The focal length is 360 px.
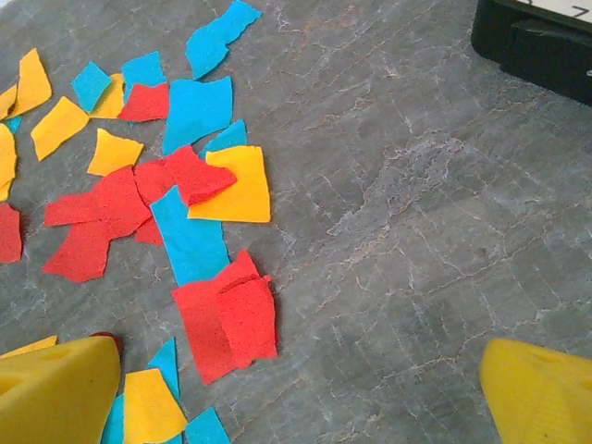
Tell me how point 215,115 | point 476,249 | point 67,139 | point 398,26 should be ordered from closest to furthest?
1. point 476,249
2. point 398,26
3. point 215,115
4. point 67,139

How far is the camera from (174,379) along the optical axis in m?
0.231

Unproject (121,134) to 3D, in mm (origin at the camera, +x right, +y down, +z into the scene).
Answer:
(-153, -72, 308)

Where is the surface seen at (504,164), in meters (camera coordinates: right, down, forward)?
(0.116, -0.031, 0.203)

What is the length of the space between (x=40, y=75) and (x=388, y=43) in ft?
1.149

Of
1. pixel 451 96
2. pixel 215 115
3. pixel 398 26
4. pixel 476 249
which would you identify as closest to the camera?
pixel 476 249

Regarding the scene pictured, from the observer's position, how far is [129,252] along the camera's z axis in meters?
0.272

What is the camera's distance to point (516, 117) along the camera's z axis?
8.20 inches

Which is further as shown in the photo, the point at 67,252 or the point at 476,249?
the point at 67,252

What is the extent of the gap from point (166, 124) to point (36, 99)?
17.4 centimetres

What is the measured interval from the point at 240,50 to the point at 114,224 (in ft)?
0.561

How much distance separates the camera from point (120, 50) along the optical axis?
0.339 m

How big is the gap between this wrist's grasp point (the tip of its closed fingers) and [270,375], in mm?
134

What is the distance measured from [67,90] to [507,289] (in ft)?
1.333

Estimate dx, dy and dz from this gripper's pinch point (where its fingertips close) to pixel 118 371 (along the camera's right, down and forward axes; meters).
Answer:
(-0.048, 0.005, 0.002)

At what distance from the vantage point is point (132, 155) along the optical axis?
0.970ft

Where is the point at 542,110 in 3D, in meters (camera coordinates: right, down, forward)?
(0.139, -0.062, 0.205)

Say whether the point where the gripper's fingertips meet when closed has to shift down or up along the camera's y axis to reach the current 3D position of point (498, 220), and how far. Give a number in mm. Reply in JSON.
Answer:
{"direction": "up", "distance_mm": 34}

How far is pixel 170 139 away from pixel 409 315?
21.9 cm

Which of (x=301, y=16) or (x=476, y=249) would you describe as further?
(x=301, y=16)

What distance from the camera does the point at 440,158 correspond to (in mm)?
216

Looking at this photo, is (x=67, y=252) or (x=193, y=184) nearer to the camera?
(x=193, y=184)

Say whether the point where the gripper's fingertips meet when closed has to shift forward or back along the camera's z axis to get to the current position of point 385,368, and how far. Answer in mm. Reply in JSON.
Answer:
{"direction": "forward", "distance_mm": 102}

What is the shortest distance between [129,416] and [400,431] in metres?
0.172

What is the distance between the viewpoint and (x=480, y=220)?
200 millimetres

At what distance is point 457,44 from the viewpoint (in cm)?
23.2

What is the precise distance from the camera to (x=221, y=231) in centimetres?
25.0
